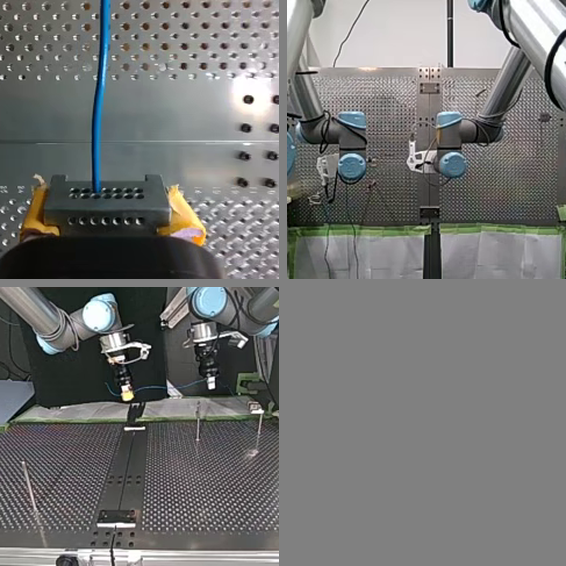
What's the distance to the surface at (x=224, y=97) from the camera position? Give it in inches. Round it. 15 inches.
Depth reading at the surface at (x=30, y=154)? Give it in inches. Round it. 15 inches.
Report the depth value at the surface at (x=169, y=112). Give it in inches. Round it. 15 inches.
